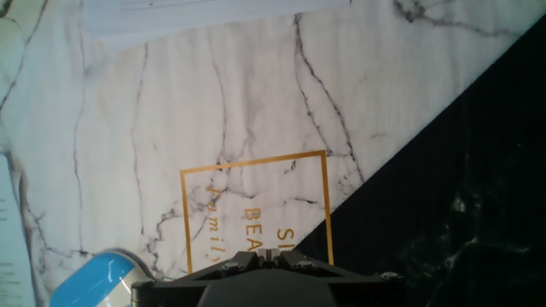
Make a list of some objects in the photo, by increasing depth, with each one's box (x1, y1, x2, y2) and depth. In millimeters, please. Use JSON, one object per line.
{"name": "blue and white object", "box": [50, 252, 148, 307], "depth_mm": 463}
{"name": "white paper sheet", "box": [0, 155, 36, 307], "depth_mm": 537}

